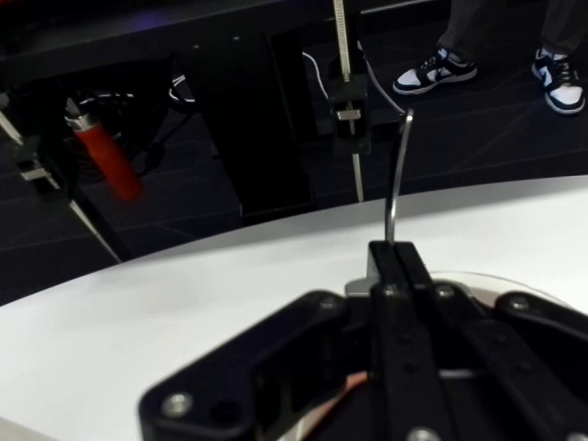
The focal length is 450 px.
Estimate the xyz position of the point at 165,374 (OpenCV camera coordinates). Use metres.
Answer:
(-0.076, 0.091, 0.269)

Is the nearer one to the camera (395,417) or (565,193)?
(395,417)

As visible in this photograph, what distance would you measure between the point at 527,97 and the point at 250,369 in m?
1.590

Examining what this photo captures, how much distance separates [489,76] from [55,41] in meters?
1.539

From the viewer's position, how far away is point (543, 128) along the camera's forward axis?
1.332 meters

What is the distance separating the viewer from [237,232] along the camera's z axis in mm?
327

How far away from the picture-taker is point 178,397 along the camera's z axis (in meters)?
0.088

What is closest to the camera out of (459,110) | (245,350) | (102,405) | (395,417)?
(395,417)

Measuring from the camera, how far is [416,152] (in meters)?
1.353

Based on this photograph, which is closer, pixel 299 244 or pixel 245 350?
pixel 245 350

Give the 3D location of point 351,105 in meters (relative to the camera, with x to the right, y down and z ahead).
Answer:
(0.033, -0.066, 0.255)

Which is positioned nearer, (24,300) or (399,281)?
(399,281)

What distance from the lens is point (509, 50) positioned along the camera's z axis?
1575 mm

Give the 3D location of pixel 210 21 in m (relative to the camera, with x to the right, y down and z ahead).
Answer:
(-0.044, -0.104, 0.237)

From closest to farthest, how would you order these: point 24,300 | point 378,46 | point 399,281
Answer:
point 399,281 → point 24,300 → point 378,46

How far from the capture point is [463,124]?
4.571ft

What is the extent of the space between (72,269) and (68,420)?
1163mm

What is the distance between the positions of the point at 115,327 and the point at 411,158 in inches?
46.36

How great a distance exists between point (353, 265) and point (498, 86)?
1425 mm

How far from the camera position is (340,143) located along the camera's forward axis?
0.886 feet

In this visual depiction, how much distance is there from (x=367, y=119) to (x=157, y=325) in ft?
0.605

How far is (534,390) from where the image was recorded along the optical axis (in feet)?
0.261

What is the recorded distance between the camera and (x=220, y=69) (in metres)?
0.349
